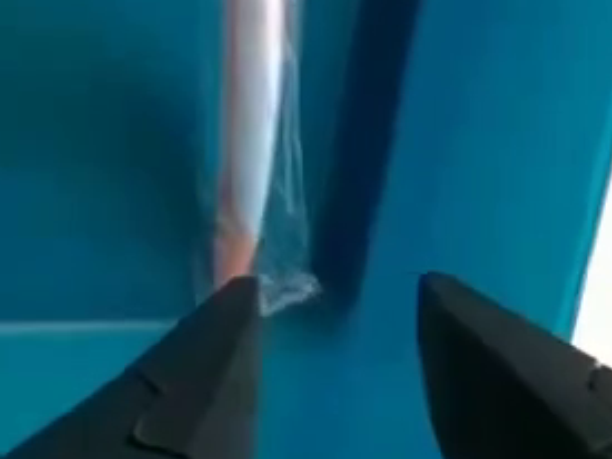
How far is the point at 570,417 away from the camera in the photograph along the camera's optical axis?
66 mm

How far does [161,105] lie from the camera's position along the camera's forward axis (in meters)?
0.141

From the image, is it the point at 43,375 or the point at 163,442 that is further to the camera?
the point at 43,375

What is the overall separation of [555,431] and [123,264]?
3.92 inches

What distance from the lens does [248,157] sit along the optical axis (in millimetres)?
146

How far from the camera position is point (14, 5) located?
0.119 m

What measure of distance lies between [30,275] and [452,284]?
8.0 centimetres

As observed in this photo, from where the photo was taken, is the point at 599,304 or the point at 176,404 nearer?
the point at 176,404

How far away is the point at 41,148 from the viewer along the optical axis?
0.129 metres

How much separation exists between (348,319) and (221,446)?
10.0 centimetres

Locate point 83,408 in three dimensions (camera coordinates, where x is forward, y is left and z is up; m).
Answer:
(0.066, 0.020, -0.016)

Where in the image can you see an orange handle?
(257,41)

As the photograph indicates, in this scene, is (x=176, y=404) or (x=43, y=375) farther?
(x=43, y=375)

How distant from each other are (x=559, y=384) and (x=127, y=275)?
9.7cm

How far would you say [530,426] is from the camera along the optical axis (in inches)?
2.81

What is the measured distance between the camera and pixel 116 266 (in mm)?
145

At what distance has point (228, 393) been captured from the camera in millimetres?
75

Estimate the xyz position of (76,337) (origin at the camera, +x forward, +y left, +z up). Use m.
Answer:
(0.144, 0.046, -0.021)
